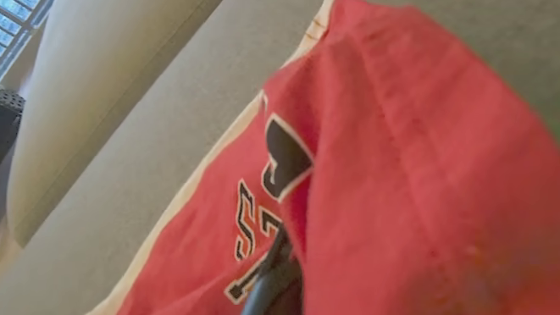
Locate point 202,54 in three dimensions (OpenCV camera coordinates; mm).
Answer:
(-52, -70, 292)

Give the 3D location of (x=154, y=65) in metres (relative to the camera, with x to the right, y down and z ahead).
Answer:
(-0.153, -0.113, 0.529)

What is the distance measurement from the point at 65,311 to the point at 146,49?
363mm

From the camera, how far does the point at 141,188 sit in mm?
254

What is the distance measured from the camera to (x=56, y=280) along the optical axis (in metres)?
0.282

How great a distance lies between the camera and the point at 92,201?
30.1cm

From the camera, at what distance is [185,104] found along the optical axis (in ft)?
0.883

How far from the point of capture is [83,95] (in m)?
0.578

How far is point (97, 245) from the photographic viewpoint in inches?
10.24

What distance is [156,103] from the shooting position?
0.307m

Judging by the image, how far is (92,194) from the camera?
30.8 cm

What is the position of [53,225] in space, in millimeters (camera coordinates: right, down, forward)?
(-178, 54, 342)

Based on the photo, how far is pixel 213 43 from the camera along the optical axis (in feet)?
0.943
